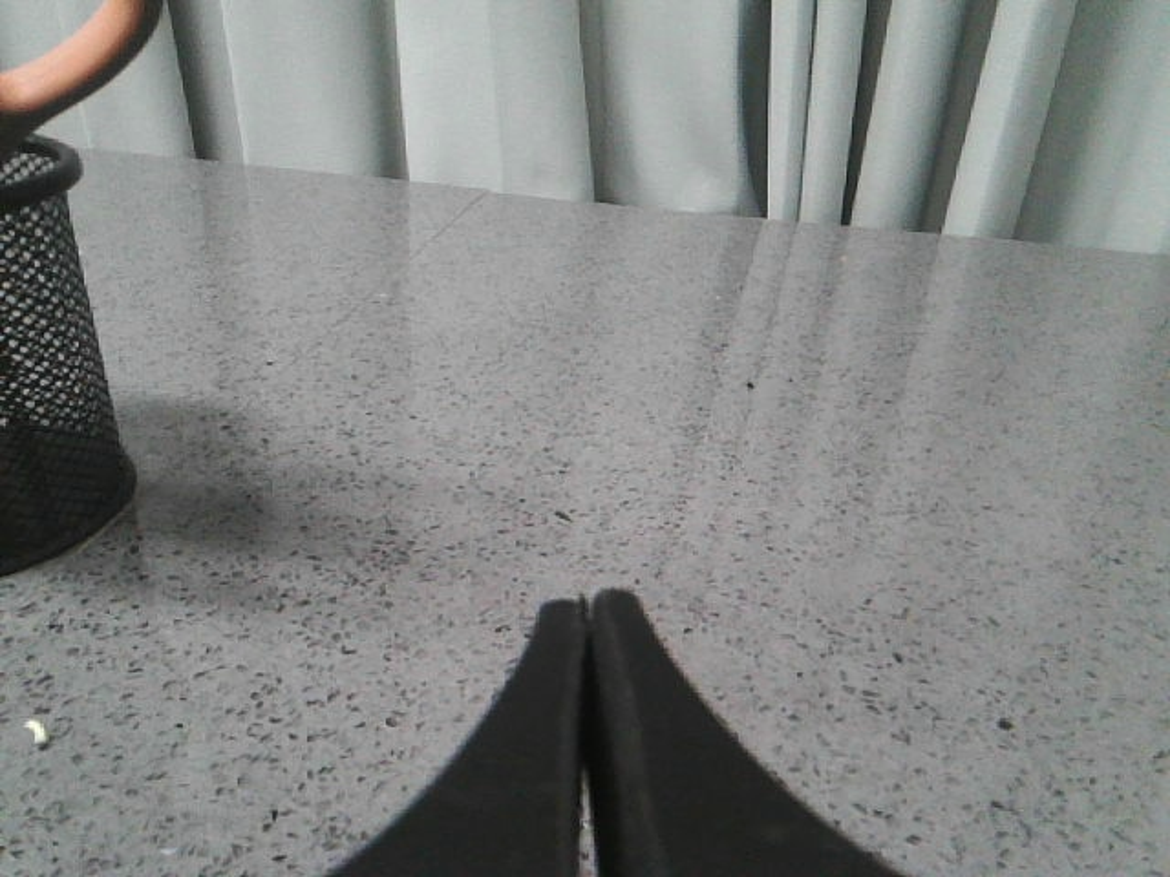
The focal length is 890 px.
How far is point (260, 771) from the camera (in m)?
0.186
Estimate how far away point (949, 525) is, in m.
0.280
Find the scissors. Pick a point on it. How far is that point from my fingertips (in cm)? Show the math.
Where the fingertips would meet: at (596, 662), depth ~ 11.7 cm
Scissors: at (70, 72), depth ~ 18.9 cm
Forward = object depth - fingertip depth = 18.9 - 11.7 = 7.2 cm
Right of the fingertips ~ -11.0 cm
Down from the fingertips ~ -10.5 cm
Total distance = sqrt(forward**2 + right**2 + down**2) = sqrt(7.2**2 + (-11.0)**2 + (-10.5)**2) = 16.8 cm
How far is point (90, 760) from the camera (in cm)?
18.5
